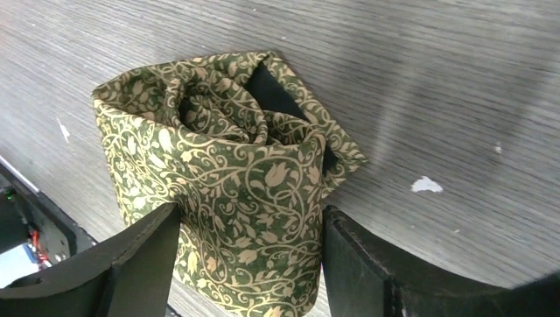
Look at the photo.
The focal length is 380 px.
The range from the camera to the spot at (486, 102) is 12.1 centimeters.
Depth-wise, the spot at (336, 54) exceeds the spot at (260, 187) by 2.8 centimeters.
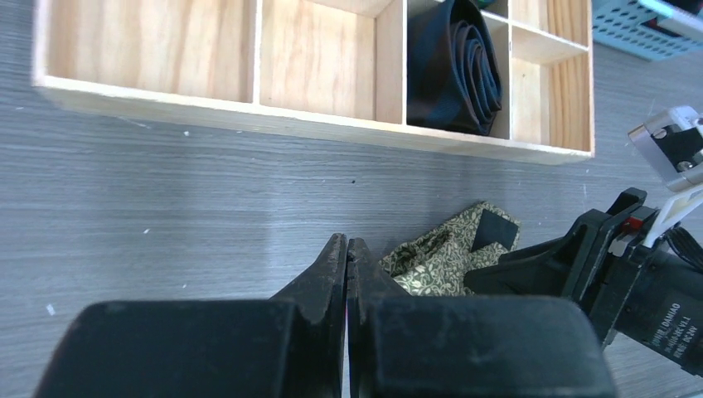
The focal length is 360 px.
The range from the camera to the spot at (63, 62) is 21.2 centimeters.
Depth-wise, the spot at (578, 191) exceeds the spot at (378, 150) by 10.1 centimeters.
